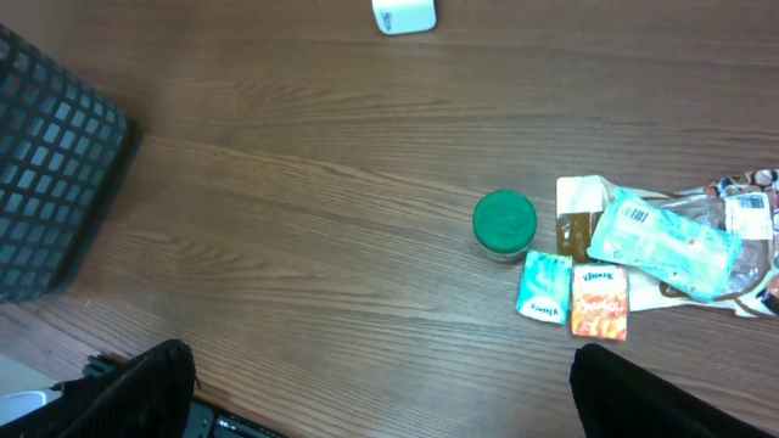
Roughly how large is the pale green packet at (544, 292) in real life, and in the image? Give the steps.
Real span ≈ 7.2 cm
Edges: (540, 319), (551, 254)
Span in the image = √((551 - 540)² + (319 - 254)²) = 66 px
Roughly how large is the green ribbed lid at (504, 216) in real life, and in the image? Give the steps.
Real span ≈ 6.7 cm
Edges: (504, 190), (504, 253)
Span in the image = 253 - 190 = 63 px
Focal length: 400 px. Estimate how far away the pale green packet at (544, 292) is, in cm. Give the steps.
Depth = focal length · real span / span in the image = 400 · 7.2 / 66 = 43.6 cm
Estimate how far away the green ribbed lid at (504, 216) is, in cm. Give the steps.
Depth = focal length · real span / span in the image = 400 · 6.7 / 63 = 42.5 cm
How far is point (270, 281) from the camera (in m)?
0.563
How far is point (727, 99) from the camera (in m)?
0.457
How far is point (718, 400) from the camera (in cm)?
38.9
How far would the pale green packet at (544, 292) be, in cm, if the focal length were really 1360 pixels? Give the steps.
Depth = focal length · real span / span in the image = 1360 · 7.2 / 66 = 148.4 cm
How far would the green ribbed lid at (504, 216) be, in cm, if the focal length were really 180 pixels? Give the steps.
Depth = focal length · real span / span in the image = 180 · 6.7 / 63 = 19.1 cm
